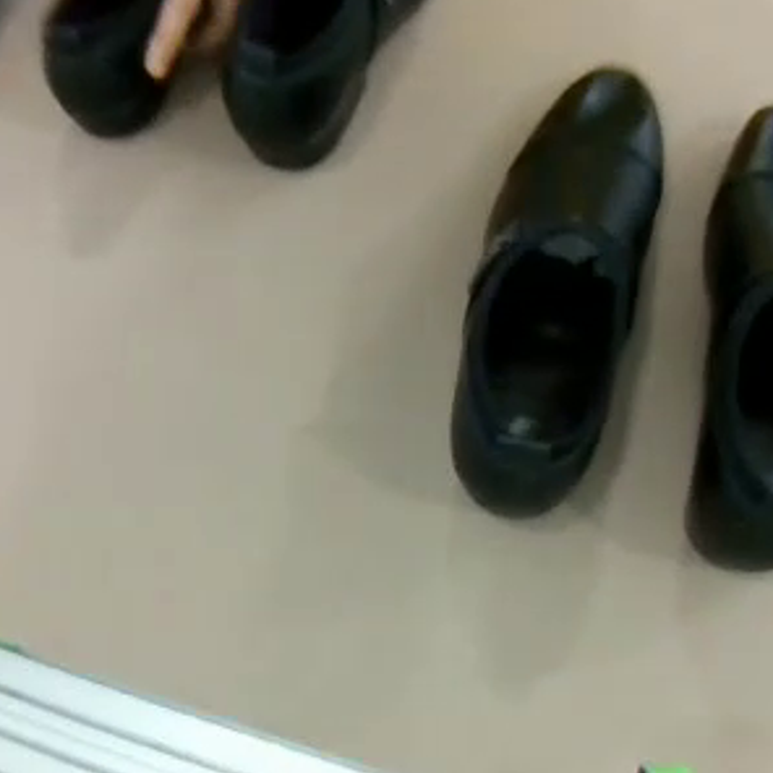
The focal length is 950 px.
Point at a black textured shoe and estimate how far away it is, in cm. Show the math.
Pixel: (552, 304)
Edge pixels: (479, 270), (635, 312)
Size in pixels = √((635 − 479)² + (312 − 270)²) = 162 px
Physical size ≈ 7.6 cm
Depth = focal length × physical size ÷ size in pixels = 950 × 7.6 ÷ 162 = 44.6 cm
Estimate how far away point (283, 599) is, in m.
0.50
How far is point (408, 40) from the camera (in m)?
0.55
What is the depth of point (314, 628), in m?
0.50
